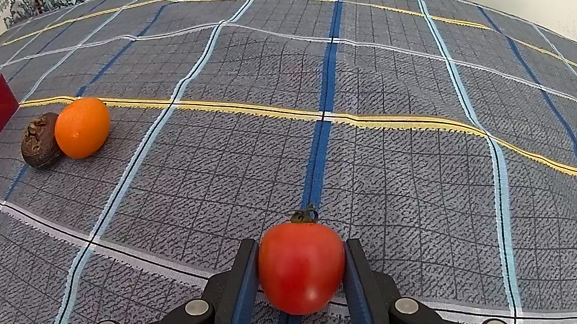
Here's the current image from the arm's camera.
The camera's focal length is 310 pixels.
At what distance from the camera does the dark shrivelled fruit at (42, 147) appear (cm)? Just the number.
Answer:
15.0
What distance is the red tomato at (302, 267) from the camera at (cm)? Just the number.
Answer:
9.8
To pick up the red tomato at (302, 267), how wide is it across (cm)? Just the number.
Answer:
3.3
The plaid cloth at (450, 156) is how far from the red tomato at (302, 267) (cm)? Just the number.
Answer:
11.0
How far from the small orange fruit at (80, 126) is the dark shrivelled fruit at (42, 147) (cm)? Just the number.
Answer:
4.0
